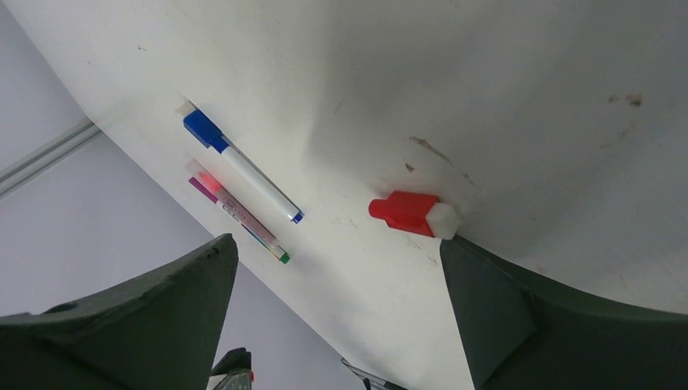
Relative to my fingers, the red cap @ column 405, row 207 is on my right.
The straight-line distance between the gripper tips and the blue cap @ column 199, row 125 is 14.7cm.
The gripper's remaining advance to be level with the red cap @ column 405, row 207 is 0.6cm.
